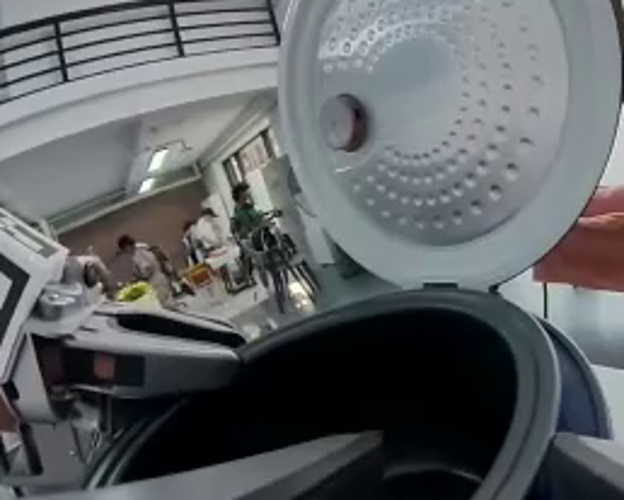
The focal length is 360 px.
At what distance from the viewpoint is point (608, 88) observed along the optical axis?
0.385ft

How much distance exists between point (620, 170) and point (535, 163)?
2983mm

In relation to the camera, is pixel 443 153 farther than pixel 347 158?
No

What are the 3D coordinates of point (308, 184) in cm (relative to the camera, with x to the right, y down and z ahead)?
(-0.4, -5.5, 31.7)

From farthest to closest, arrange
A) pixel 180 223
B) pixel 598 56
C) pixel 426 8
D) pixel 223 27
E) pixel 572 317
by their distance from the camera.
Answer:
pixel 180 223, pixel 223 27, pixel 572 317, pixel 426 8, pixel 598 56

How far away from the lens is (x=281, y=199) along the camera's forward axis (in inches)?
206.78

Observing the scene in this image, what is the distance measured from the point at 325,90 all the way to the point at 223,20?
490.3cm

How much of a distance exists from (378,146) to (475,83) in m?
0.089

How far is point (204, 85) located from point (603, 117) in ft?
14.520

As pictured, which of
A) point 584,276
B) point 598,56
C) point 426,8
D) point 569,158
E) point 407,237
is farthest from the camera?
point 584,276

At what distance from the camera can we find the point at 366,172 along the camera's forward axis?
276mm

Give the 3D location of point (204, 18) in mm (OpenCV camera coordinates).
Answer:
(-1432, -2663, 4157)

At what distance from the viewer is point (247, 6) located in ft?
14.347

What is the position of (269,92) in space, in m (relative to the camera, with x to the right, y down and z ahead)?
(-0.628, -2.012, 4.790)

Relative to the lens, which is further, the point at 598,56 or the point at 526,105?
the point at 526,105

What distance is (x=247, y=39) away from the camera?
4.431 metres

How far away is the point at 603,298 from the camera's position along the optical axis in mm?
1538

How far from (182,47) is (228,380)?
15.485ft

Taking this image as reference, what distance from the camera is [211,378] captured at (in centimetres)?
23.2

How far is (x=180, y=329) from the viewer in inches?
11.11

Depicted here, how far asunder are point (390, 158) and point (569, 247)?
1.423 meters

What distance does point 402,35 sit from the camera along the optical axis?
0.216m

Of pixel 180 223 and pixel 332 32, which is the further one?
pixel 180 223
